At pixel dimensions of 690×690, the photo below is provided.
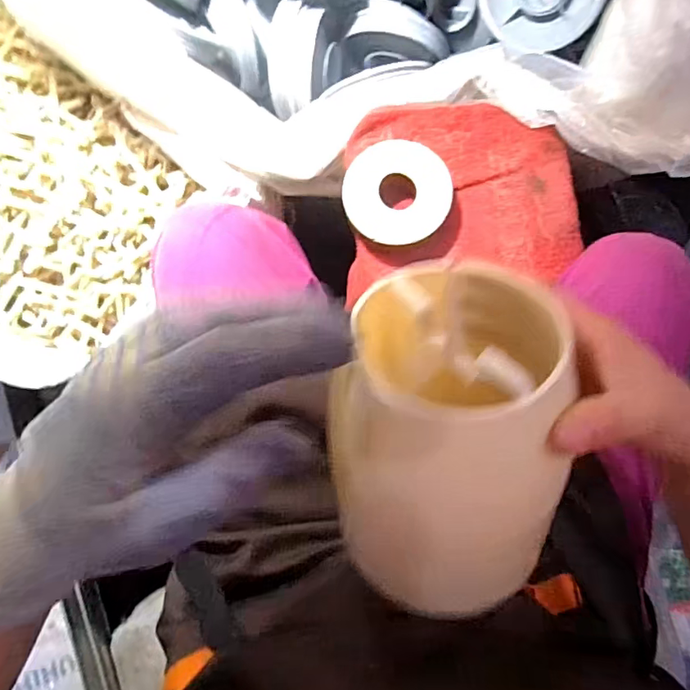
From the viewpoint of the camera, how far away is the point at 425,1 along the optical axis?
1.849 feet

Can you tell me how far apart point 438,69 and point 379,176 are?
153 mm

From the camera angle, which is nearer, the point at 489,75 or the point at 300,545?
the point at 300,545

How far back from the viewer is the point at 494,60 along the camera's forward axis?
1.550 ft

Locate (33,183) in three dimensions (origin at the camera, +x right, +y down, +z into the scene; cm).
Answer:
(-30.3, -15.9, 50.2)

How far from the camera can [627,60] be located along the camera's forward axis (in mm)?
443

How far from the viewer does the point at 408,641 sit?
0.326 meters

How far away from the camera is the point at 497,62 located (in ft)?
1.549

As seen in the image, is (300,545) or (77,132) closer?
(300,545)

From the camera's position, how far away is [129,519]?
0.166 metres

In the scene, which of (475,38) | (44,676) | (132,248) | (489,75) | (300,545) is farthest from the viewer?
(44,676)

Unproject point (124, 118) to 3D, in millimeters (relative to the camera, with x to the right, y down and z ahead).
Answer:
(-223, -232, 514)

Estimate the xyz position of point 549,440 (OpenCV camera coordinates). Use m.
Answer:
(0.088, 0.041, 0.204)

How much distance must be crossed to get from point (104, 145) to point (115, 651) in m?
0.621

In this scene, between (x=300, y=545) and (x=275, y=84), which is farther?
(x=275, y=84)

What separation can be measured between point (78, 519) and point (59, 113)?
0.498 meters

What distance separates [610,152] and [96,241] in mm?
525

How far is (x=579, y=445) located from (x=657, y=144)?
15.39 inches

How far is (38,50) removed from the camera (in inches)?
20.44

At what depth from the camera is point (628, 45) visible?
443 millimetres

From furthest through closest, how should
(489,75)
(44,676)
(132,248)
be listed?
(44,676) → (132,248) → (489,75)

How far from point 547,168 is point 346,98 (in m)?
0.233

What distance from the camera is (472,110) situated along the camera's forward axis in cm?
48.3
